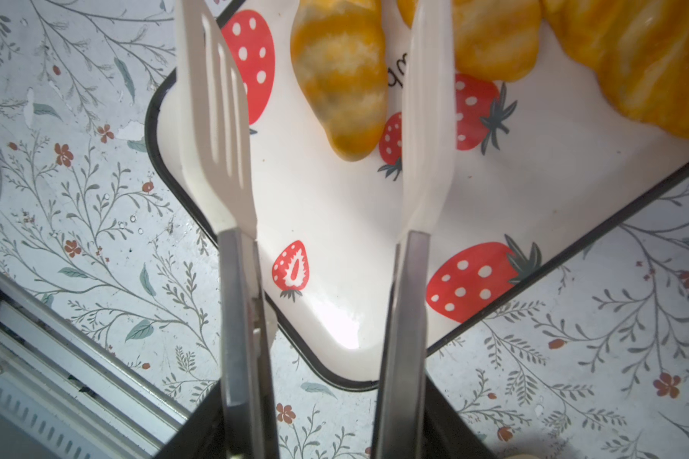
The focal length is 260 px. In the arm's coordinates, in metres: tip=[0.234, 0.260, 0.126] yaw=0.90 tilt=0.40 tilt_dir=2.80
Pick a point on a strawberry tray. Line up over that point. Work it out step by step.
Strawberry tray: pixel (561, 168)
Going straight down, the gripper lands at: (345, 280)
Offset right in the picture ≈ 0.146 m
Offset up in the picture ≈ 0.081 m
Picture right, in the arm's axes = (cos(yaw), sin(yaw)) = (cos(0.90), sin(0.90)) = (0.622, 0.783)
Picture up, in the arm's axes = (-sin(yaw), cos(yaw)) = (-0.783, 0.622)
Move = offset right × picture right + offset up × picture up = 0.146 × (0.622, 0.783) + 0.081 × (-0.783, 0.622) = (0.027, 0.165) m
Target = tip + move = (0.234, 0.260) + (0.027, 0.165) = (0.261, 0.425) m
Length of the move = √(0.027² + 0.165²) = 0.167 m
Lined up before moving (within 0.02 m)? 0.167 ≥ 0.02, so no
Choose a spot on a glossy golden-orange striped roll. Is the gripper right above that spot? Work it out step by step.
Glossy golden-orange striped roll: pixel (337, 40)
Going straight down, the gripper lands at: (345, 280)
Offset right in the picture ≈ -0.005 m
Offset up in the picture ≈ 0.144 m
Picture right, in the arm's axes = (cos(yaw), sin(yaw)) = (cos(0.90), sin(0.90)) = (0.622, 0.783)
Picture up, in the arm's axes = (-sin(yaw), cos(yaw)) = (-0.783, 0.622)
Move = offset right × picture right + offset up × picture up = -0.005 × (0.622, 0.783) + 0.144 × (-0.783, 0.622) = (-0.116, 0.086) m
Target = tip + move = (0.234, 0.260) + (-0.116, 0.086) = (0.118, 0.346) m
Length of the move = √((-0.116)² + 0.086²) = 0.144 m
Lined up (within 0.02 m)? 0.144 ≥ 0.02, so no
